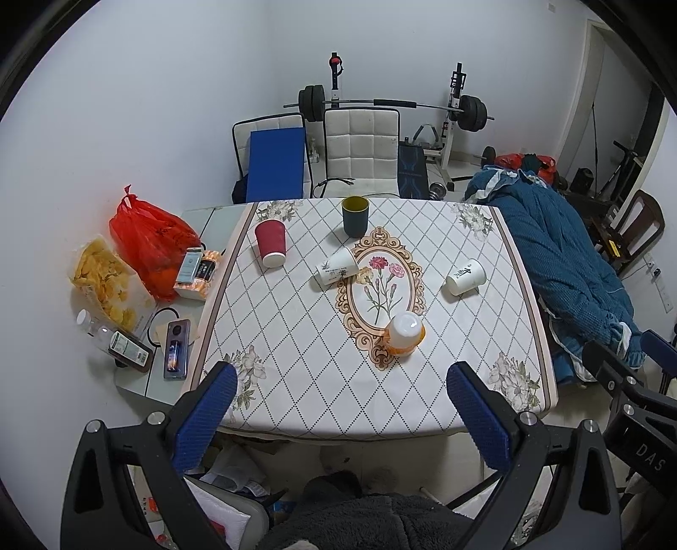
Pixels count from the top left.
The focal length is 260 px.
Prompt: In Hebrew reading order, which of the phone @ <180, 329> or the small white cup @ <464, 277> would be read last?
[a] the phone [b] the small white cup
Response: a

Prompt: From the camera's view, which side of the dark green cup @ <356, 207> should you push, right or left, to slide it away from the small white cup @ <464, 277>?
[a] left [b] right
Response: b

Prompt: Starting a slow upward pan at the bottom of the picture, which would a viewer see before the other: the phone or the red cup @ <269, 232>?
[a] the red cup [b] the phone
Response: b

Prompt: From the camera's own point of view, is the red bag @ <151, 239> toward its right or left?
[a] left [b] right
Response: a

